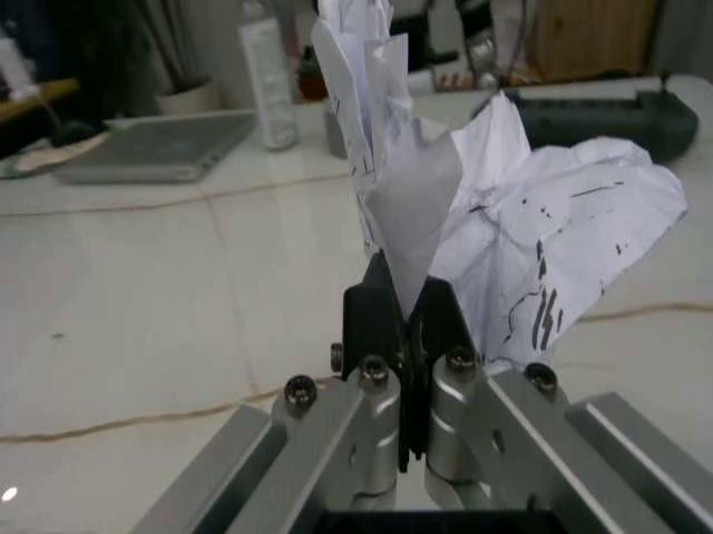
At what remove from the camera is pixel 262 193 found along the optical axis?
18.22 inches

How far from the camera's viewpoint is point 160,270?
1.250 ft

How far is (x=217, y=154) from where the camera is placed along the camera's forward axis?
1.871 ft

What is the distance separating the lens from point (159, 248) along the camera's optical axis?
1.353 feet

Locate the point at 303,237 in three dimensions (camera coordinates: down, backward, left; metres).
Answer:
(-0.024, -0.378, 0.051)

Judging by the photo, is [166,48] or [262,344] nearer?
[262,344]

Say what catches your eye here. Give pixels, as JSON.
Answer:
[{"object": "crumpled white paper", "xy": [523, 239]}]

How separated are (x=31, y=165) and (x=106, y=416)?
0.662 m

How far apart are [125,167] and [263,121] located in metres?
0.229

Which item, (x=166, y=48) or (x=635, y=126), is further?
(x=166, y=48)

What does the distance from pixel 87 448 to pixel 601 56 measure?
2040 mm

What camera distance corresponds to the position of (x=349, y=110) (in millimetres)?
145

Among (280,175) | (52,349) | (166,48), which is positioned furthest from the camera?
(166,48)

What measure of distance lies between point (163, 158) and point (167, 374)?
36.7 centimetres

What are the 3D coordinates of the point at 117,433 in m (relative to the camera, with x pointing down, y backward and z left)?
(0.087, -0.251, 0.166)

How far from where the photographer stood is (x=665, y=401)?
204 mm

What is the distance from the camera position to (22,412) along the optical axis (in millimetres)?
279

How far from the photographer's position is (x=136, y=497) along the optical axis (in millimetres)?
218
